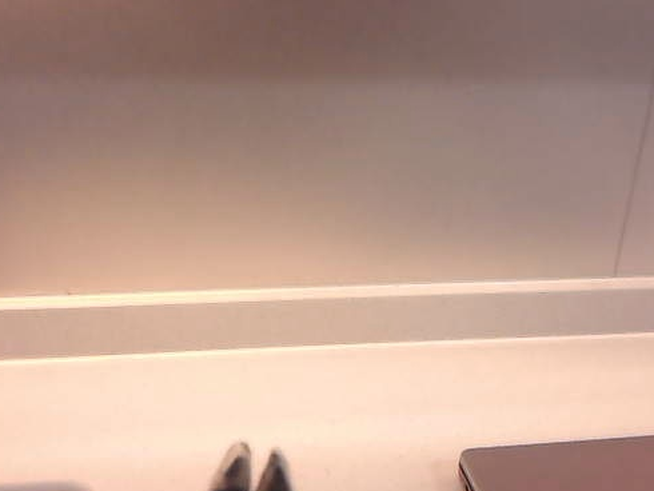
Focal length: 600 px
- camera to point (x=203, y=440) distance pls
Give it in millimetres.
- 426 millimetres
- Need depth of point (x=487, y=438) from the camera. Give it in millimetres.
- 439 millimetres
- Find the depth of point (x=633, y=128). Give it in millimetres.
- 524 millimetres
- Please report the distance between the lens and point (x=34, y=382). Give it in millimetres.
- 483 millimetres
